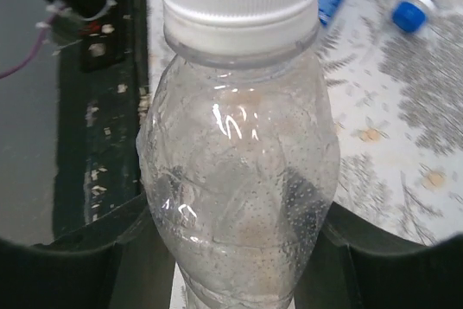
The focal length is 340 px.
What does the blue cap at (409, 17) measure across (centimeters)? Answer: 2.6
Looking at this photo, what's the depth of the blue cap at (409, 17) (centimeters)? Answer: 29.3
